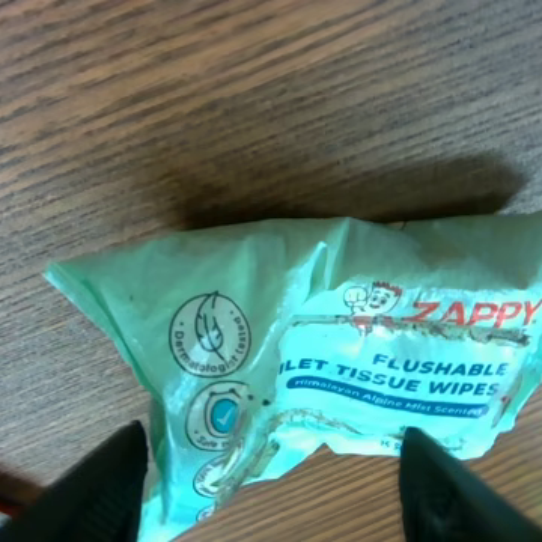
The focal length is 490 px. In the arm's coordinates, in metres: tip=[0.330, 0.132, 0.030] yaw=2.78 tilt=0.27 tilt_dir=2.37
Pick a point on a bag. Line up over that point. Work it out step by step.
Bag: pixel (331, 331)
Going straight down, the gripper lands at: (269, 441)
Gap right in the picture ≈ 0.016 m
Gap up in the picture ≈ 0.017 m
Picture right, in the arm's axes = (cos(yaw), sin(yaw)) = (cos(2.78), sin(2.78)) = (-0.935, 0.354)
Picture up, in the arm's axes = (-sin(yaw), cos(yaw)) = (-0.354, -0.935)
Move = gap right × picture right + gap up × picture up = 0.016 × (-0.935, 0.354) + 0.017 × (-0.354, -0.935) = (-0.021, -0.010) m
New position = tip + move = (0.330, 0.132) + (-0.021, -0.010) = (0.309, 0.122) m
Distance to move = √((-0.021)² + (-0.010)²) = 0.023 m
Lined up before the move (within 0.02 m)? 0.023 ≥ 0.02, so no
